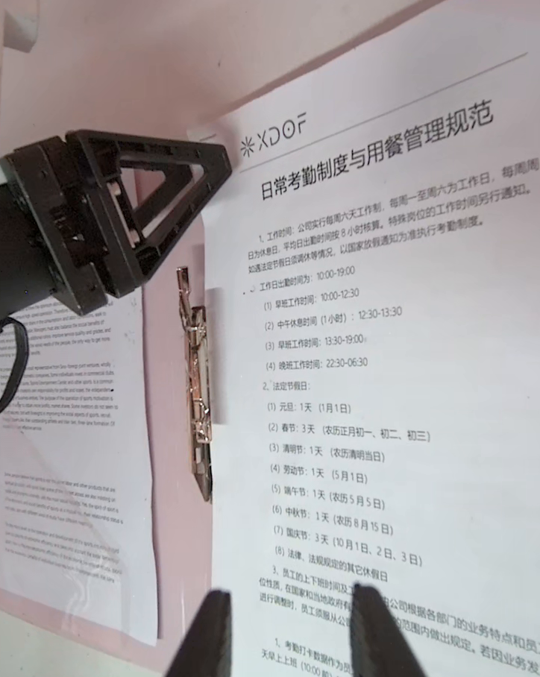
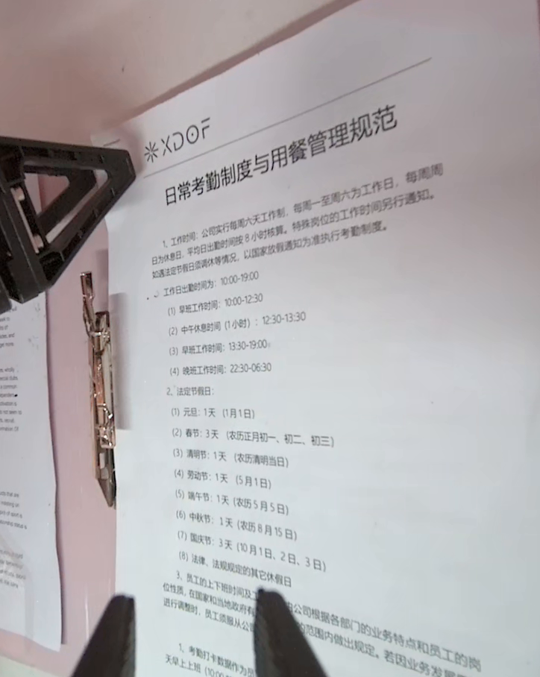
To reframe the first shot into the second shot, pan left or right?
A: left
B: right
B
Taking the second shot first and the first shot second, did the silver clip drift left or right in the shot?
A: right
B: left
A
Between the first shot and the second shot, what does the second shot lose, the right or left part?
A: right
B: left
B
